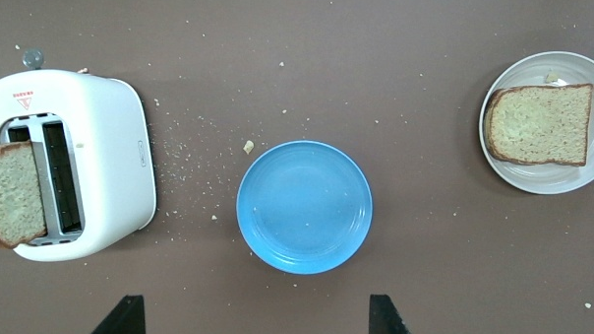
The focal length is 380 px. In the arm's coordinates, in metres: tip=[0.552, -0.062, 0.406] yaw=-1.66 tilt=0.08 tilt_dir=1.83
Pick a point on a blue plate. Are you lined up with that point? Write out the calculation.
Blue plate: pixel (304, 206)
Spot straight below the gripper: (295, 169)
Gap right in the image ≈ 0.011 m
Gap up in the image ≈ -0.056 m
Image right, in the arm's axes = (cos(yaw), sin(yaw)) = (cos(-1.66), sin(-1.66)) = (-0.089, -0.996)
Image up, in the arm's axes = (-sin(yaw), cos(yaw)) = (0.996, -0.089)
Move = gap right · image right + gap up · image up = 0.011 · (-0.089, -0.996) + (-0.056) · (0.996, -0.089) = (-0.057, -0.006) m
New position = tip + move = (0.552, -0.062) + (-0.057, -0.006) = (0.495, -0.068) m
Distance to move = √((-0.057)² + (-0.006)²) = 0.057 m
Lined up (within 0.02 m)? 0.057 ≥ 0.02, so no
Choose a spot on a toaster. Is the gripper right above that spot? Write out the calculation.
Toaster: pixel (84, 120)
Spot straight below the gripper: (295, 169)
Gap right in the image ≈ -0.230 m
Gap up in the image ≈ 0.080 m
Image right, in the arm's axes = (cos(yaw), sin(yaw)) = (cos(-1.66), sin(-1.66)) = (-0.089, -0.996)
Image up, in the arm's axes = (-sin(yaw), cos(yaw)) = (0.996, -0.089)
Move = gap right · image right + gap up · image up = -0.230 · (-0.089, -0.996) + 0.080 · (0.996, -0.089) = (0.100, 0.222) m
New position = tip + move = (0.552, -0.062) + (0.100, 0.222) = (0.652, 0.160) m
Distance to move = √(0.100² + 0.222²) = 0.243 m
Lined up (within 0.02 m)? 0.243 ≥ 0.02, so no
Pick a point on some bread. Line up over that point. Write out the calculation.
Bread: pixel (2, 199)
Spot straight below the gripper: (295, 169)
Gap right in the image ≈ -0.289 m
Gap up in the image ≈ 0.002 m
Image right, in the arm's axes = (cos(yaw), sin(yaw)) = (cos(-1.66), sin(-1.66)) = (-0.089, -0.996)
Image up, in the arm's axes = (-sin(yaw), cos(yaw)) = (0.996, -0.089)
Move = gap right · image right + gap up · image up = -0.289 · (-0.089, -0.996) + 0.002 · (0.996, -0.089) = (0.028, 0.288) m
New position = tip + move = (0.552, -0.062) + (0.028, 0.288) = (0.580, 0.226) m
Distance to move = √(0.028² + 0.288²) = 0.289 m
Lined up to begin with (within 0.02 m)? 0.289 ≥ 0.02, so no
